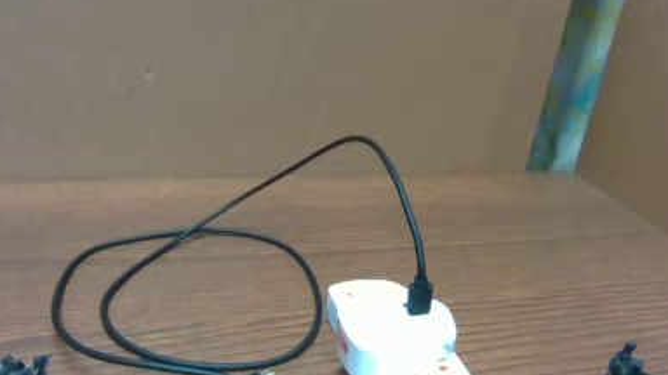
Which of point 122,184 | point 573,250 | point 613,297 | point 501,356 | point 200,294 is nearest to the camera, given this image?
point 501,356

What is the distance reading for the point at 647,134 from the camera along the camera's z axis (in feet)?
2.040

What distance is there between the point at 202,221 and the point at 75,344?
7.05 inches

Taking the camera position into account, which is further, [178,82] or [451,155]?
[451,155]

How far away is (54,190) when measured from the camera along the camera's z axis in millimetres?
558

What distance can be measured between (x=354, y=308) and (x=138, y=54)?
0.359m

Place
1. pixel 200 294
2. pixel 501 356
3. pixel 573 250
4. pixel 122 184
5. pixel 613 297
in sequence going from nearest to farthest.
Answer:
pixel 501 356 → pixel 200 294 → pixel 613 297 → pixel 573 250 → pixel 122 184

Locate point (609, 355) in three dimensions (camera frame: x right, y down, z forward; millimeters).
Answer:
(198, 121, 407)

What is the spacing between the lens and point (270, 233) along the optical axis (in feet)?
1.700

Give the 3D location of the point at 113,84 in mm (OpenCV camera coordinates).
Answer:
(-219, -103, 557)

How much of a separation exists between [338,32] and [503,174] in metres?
0.279

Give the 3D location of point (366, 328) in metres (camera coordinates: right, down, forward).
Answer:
(0.018, 0.081, 0.323)

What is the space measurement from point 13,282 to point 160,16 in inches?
10.95

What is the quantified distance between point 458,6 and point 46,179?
47.3 cm

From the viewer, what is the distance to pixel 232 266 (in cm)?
46.4

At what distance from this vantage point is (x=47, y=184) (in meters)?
0.564

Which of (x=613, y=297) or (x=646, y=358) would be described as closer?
(x=646, y=358)

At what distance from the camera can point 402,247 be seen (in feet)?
1.696

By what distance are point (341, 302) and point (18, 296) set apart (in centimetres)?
23.8

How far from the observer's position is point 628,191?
2.134 ft

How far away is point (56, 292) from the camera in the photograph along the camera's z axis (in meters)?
0.405

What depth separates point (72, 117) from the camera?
0.559m

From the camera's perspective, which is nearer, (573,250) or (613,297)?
(613,297)
